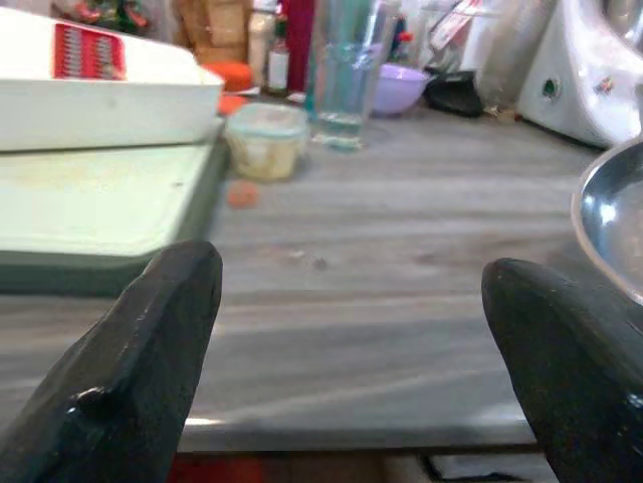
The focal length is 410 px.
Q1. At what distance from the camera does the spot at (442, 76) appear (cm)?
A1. 68.6 cm

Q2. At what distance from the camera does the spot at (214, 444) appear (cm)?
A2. 15.4 cm

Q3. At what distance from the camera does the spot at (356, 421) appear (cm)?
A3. 16.4 cm

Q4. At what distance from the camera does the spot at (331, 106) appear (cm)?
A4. 44.1 cm

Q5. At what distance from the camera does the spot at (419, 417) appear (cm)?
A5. 16.8 cm

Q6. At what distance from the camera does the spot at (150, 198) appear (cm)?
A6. 25.4 cm

